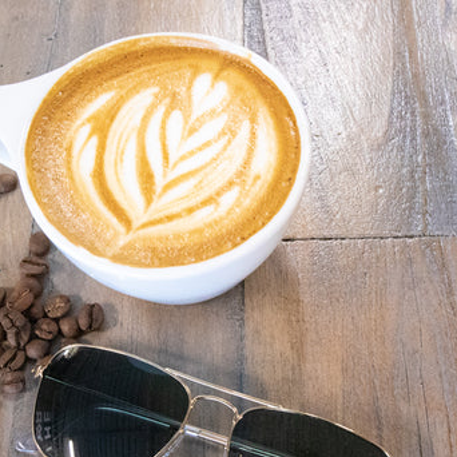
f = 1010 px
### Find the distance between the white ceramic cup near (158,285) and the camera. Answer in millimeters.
334

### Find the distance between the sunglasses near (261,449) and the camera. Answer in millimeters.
356

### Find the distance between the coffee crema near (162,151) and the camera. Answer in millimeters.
349

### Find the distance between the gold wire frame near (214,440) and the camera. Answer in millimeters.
364

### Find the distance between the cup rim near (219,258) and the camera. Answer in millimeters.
328

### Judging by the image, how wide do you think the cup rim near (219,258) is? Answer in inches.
3.7

